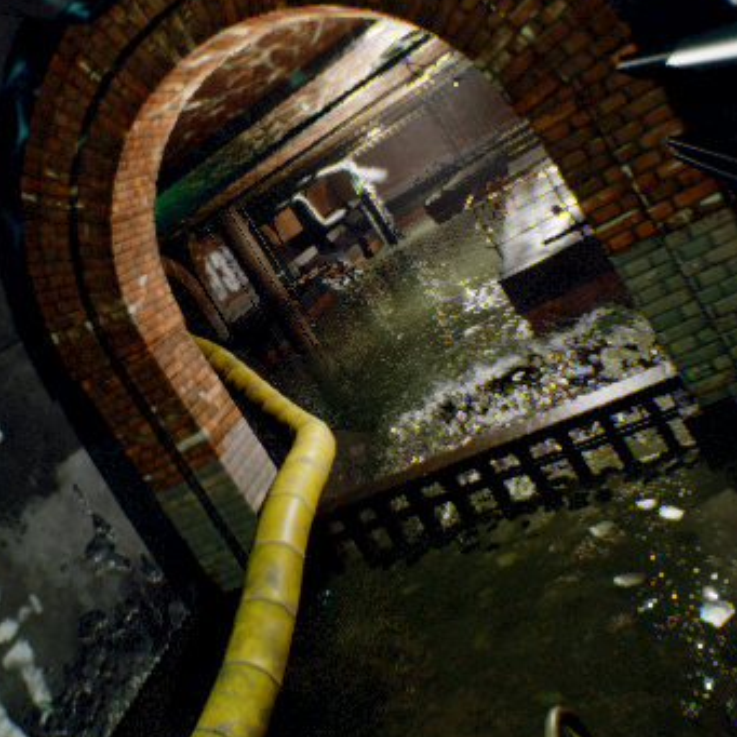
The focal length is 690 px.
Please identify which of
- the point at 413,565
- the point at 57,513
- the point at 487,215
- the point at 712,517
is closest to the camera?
the point at 712,517

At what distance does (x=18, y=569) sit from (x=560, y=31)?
4585mm

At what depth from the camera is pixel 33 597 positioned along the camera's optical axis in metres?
4.32

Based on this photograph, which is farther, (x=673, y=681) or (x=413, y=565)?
(x=413, y=565)

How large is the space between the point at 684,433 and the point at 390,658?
8.42 feet

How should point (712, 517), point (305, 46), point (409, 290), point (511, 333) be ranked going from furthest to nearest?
point (409, 290) → point (511, 333) → point (305, 46) → point (712, 517)

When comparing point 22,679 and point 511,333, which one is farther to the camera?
point 511,333

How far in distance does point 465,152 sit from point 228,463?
114 ft

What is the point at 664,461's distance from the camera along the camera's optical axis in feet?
16.4

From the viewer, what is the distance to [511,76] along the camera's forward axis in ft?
13.5

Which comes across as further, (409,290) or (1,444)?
(409,290)

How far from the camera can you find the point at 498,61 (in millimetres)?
4098

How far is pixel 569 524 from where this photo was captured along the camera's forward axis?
5392mm

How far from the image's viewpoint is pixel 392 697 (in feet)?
15.3

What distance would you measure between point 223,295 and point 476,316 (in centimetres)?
1209

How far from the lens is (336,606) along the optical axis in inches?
222

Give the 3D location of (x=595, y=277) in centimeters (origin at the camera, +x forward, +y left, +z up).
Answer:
(1205, -358, 155)

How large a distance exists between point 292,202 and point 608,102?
30773 mm

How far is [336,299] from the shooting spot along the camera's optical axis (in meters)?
32.7

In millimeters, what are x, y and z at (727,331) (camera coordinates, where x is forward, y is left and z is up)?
(4338, -1977, 239)

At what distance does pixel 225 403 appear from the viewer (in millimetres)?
5985

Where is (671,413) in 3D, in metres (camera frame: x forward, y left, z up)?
(5.05, -1.94, -0.27)

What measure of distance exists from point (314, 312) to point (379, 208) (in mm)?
11731
